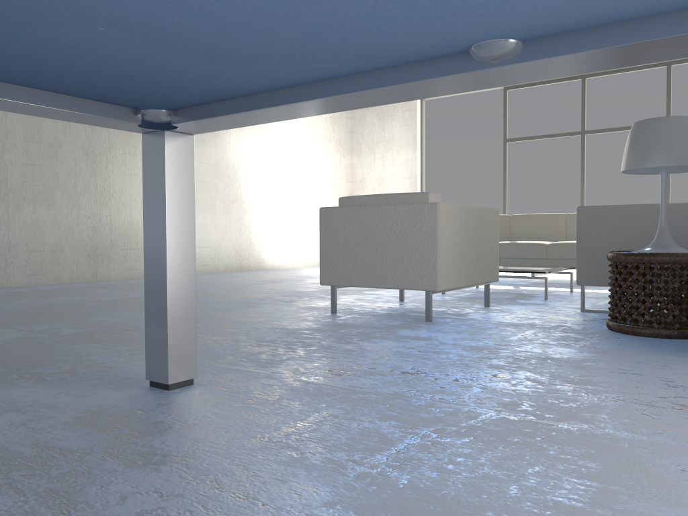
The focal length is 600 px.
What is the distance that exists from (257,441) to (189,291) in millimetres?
596

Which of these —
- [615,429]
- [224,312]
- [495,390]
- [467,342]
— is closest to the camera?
[615,429]

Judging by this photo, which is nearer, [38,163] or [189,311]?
[189,311]

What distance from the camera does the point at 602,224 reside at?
3220 millimetres

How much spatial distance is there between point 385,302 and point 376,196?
3.00 ft

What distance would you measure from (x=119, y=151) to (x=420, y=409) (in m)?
5.50

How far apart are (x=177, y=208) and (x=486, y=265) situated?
2.17 meters

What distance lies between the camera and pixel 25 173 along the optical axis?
5.36 metres

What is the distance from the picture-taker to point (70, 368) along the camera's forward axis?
6.37ft

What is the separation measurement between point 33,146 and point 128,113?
4.57 metres

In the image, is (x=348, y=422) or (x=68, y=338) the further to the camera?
(x=68, y=338)

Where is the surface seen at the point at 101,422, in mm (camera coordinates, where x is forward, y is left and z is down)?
(1371, 558, 378)

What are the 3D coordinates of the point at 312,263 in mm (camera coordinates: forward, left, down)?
(8754, 459, 84)

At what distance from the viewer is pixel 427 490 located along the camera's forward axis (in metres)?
1.00

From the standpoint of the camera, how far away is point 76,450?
1.19 m

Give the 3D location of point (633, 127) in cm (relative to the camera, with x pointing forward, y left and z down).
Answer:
(262, -128, -57)

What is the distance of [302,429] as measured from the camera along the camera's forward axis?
131cm

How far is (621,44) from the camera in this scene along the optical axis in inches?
36.2

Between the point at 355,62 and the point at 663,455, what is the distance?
957mm

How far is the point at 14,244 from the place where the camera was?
5.29m

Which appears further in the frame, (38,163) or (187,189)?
(38,163)

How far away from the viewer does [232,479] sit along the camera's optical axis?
1043mm

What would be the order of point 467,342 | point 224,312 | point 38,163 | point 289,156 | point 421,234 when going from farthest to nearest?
point 289,156
point 38,163
point 224,312
point 421,234
point 467,342
